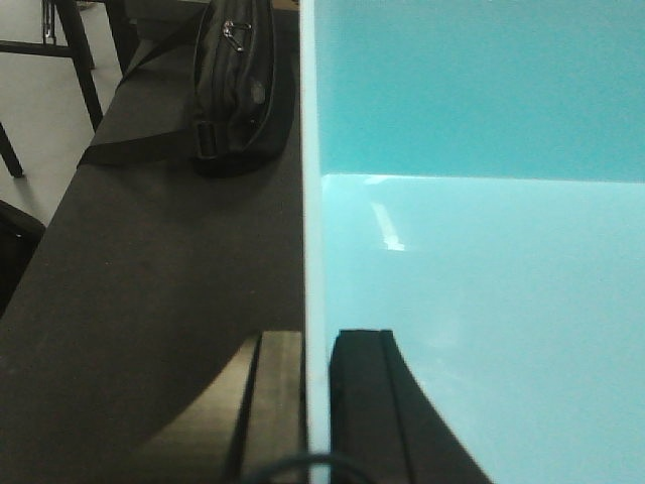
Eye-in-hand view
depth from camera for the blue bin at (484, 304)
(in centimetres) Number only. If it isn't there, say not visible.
21.2

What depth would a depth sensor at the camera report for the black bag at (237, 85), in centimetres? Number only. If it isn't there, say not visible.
60.1

